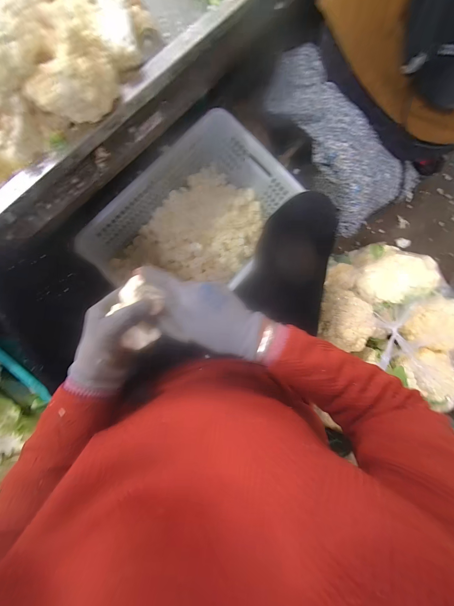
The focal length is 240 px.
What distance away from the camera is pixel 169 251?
710 millimetres

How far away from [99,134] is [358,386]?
1.777ft

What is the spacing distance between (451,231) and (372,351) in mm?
830

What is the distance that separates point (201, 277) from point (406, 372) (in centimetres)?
59.5

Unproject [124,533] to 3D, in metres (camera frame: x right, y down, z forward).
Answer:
(-0.069, 0.155, 0.160)

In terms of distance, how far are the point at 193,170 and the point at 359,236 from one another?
689mm

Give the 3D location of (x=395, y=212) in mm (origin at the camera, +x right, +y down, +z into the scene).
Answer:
(707, -381, 1000)

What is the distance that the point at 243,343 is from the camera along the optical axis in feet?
0.907

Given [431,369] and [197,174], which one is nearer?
[431,369]

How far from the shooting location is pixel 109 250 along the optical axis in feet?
2.277

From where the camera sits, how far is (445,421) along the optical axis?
0.252 m

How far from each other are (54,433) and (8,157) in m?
0.388

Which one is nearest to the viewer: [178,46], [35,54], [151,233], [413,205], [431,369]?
[35,54]

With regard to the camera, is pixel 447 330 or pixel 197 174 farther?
pixel 197 174

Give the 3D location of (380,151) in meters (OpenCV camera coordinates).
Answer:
(0.357, -0.352, 0.554)

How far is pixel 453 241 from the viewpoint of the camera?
3.378ft

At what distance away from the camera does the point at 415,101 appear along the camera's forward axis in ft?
1.505

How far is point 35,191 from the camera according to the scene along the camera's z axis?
40.5 centimetres

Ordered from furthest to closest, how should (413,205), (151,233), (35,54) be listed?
(413,205) → (151,233) → (35,54)

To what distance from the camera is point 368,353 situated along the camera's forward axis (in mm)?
620

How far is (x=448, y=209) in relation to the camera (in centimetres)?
104.1

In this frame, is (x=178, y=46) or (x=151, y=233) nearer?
(x=178, y=46)

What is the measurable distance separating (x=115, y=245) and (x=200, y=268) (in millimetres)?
258
